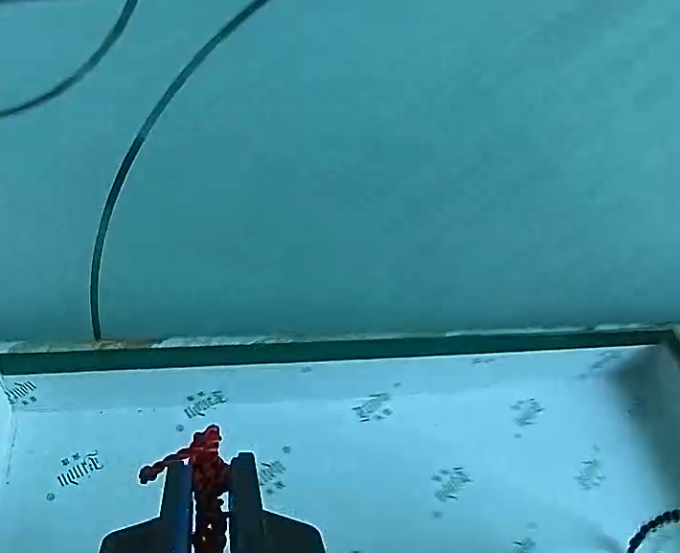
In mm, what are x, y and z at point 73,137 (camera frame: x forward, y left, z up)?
(229, 111, 62)

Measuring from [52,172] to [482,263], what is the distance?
23.2 centimetres

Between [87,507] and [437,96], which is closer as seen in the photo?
[87,507]

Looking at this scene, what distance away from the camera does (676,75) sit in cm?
27.4

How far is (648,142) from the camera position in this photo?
300 millimetres

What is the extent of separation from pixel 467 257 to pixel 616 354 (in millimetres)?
99

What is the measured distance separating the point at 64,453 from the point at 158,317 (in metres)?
0.112

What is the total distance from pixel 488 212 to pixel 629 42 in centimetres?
12.2

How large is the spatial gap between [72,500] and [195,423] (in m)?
0.060

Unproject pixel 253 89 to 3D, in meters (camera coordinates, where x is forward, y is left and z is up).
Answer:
(0.237, 0.034, 0.079)

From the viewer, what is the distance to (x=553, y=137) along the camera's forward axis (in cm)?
28.5

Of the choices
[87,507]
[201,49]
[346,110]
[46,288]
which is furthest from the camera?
[46,288]

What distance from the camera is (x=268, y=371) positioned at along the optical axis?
0.762ft

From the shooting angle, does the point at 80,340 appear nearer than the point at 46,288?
No

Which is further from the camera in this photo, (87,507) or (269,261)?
(269,261)

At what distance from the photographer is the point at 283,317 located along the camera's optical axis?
32.6cm

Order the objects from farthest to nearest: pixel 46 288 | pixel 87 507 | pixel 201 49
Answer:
pixel 46 288, pixel 201 49, pixel 87 507

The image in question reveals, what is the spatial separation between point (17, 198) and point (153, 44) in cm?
9.8

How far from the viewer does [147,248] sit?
0.277 meters

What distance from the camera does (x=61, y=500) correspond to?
0.630 feet

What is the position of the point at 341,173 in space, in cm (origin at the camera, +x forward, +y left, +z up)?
(27.4, -0.2, 4.8)

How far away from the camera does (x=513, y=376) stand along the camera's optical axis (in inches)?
10.64

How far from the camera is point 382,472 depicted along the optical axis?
231 mm
